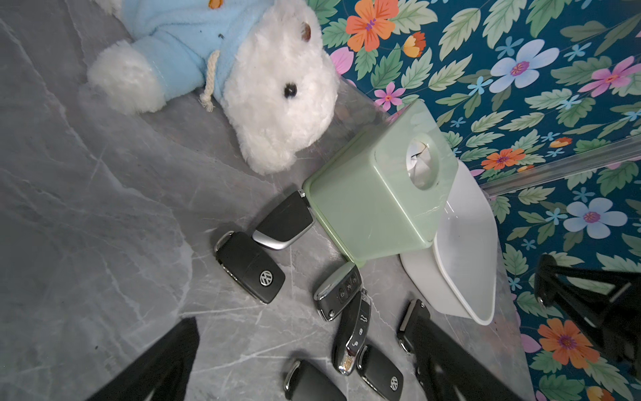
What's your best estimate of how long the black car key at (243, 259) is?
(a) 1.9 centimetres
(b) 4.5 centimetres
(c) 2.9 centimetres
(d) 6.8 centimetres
d
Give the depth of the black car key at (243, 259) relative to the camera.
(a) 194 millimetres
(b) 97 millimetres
a
